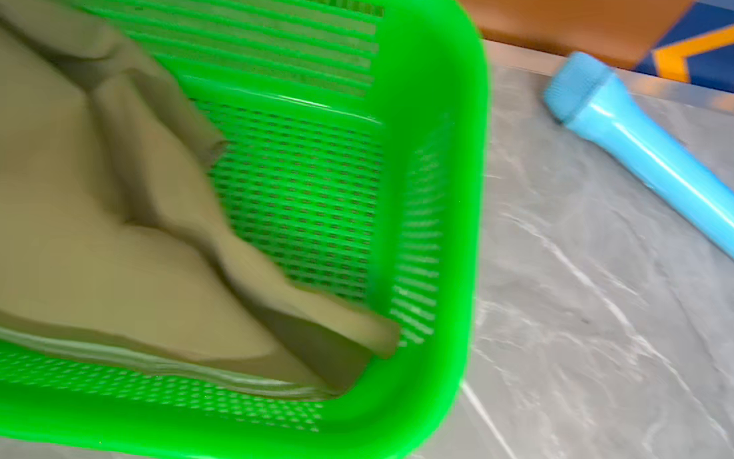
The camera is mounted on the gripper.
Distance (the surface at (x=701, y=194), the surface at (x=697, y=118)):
4 in
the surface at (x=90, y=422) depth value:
7 in
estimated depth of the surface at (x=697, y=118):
15 in
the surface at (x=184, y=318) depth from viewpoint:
9 in
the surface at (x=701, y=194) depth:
13 in
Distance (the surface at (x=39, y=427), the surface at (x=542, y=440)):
11 in
